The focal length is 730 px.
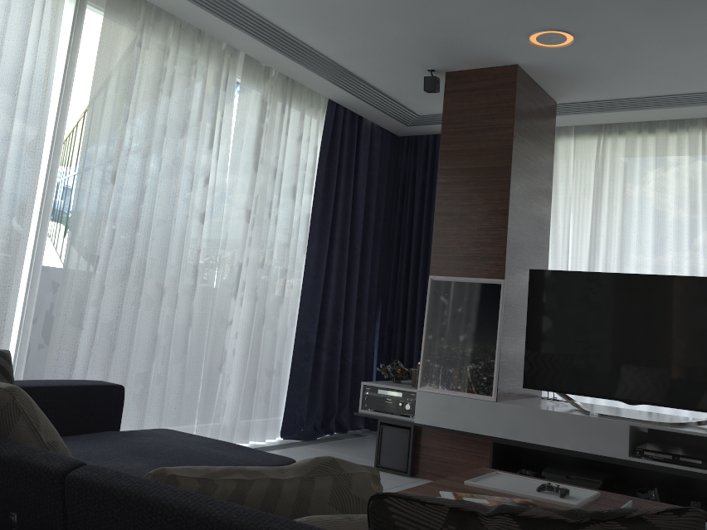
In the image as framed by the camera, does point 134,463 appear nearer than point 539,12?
Yes

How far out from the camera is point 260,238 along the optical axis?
5051 mm

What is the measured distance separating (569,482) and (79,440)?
250 cm

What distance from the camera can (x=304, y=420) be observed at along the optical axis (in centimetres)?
553

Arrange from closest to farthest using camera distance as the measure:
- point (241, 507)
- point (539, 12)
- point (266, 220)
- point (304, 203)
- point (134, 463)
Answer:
1. point (241, 507)
2. point (134, 463)
3. point (539, 12)
4. point (266, 220)
5. point (304, 203)

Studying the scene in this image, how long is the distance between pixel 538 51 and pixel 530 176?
33.1 inches

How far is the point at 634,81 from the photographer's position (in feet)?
15.0

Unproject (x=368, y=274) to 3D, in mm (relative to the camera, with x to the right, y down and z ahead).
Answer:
(129, 80, 6162)

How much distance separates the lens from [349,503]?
1.25 m

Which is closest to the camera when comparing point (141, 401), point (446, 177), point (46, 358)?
point (46, 358)

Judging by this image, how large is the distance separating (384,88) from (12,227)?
8.87ft

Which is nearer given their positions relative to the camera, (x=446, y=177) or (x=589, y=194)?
(x=446, y=177)

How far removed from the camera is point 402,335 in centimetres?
627

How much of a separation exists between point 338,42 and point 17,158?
195 centimetres

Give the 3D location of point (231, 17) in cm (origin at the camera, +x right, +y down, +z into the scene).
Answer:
(-71, -144, 416)

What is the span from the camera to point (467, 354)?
4.40 m

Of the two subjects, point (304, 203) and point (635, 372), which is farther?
point (304, 203)

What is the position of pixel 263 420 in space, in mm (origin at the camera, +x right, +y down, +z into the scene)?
(-616, 1062, 5168)

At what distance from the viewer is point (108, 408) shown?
3340 millimetres

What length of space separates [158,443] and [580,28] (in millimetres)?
2940

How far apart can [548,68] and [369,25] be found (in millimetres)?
1209

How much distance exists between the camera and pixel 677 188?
5.28 metres

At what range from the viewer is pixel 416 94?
5274mm
